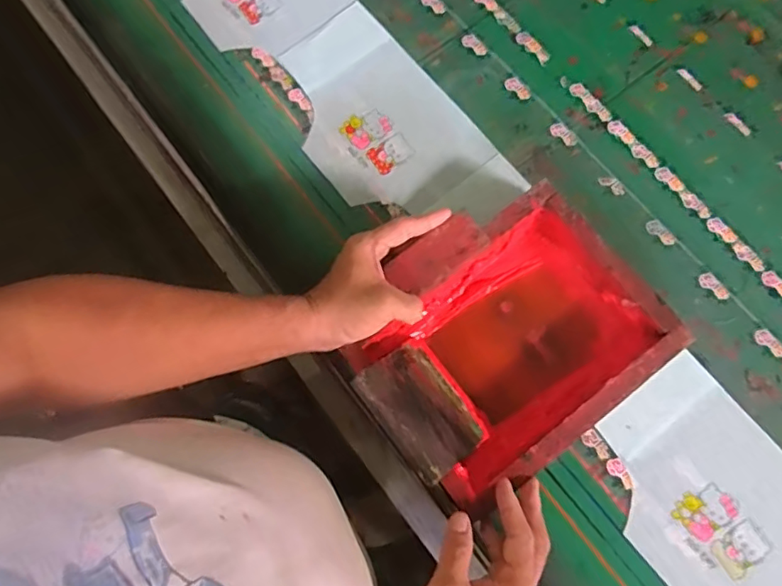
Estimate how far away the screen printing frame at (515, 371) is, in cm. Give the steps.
Endpoints: (388, 437), (610, 249)
Physical size: about 28.1 cm
Size in the image = sqrt((610 - 388)^2 + (437 - 249)^2) = 291 px
Focal length: about 560 px
Depth = focal length * physical size / size in the image = 560 * 28.1 / 291 = 54.1 cm
